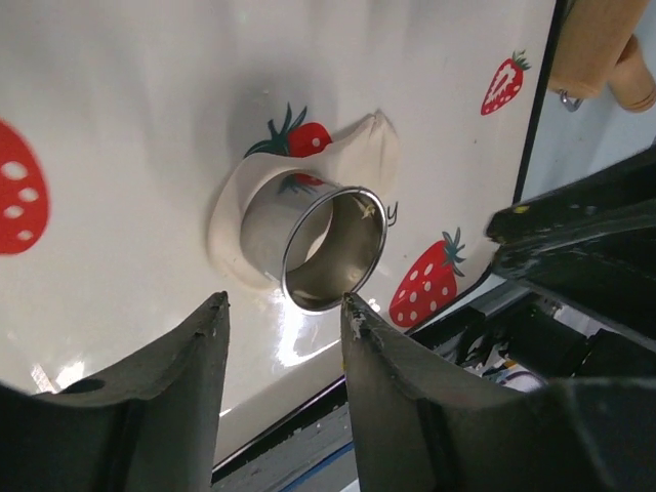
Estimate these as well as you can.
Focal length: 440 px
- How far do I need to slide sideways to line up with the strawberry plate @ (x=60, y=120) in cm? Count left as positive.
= 7.3
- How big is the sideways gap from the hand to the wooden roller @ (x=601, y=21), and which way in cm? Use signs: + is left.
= -20.2
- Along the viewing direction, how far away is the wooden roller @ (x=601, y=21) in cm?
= 28.0
